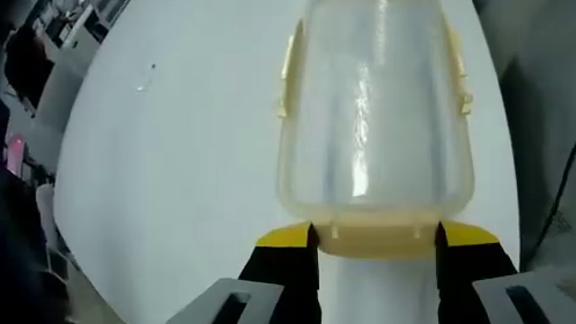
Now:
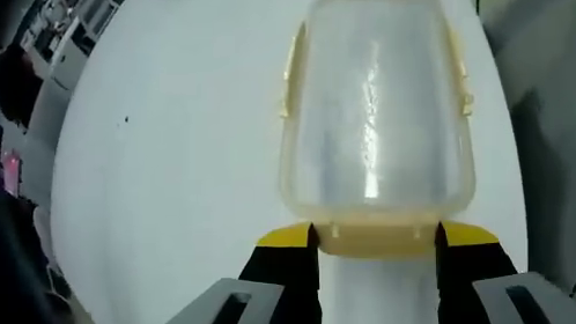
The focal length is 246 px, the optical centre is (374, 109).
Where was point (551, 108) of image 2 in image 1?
[525, 46]
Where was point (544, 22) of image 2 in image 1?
out of view
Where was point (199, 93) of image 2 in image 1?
[227, 37]
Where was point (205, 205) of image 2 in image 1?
[224, 119]
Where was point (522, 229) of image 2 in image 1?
[505, 139]
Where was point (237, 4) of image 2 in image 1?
out of view
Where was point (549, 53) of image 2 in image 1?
[521, 4]
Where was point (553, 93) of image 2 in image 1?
[526, 33]
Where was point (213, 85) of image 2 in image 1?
[240, 31]
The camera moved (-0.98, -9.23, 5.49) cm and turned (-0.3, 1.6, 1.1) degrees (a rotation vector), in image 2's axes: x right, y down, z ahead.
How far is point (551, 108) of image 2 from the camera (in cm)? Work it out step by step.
Same point in image 1: (525, 46)
Lens distortion: too large to triangulate
Depth by eye: about 23.8 cm
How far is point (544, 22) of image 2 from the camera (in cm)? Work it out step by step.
Same point in image 1: out of view, so can't triangulate
Depth by eye: about 24.2 cm
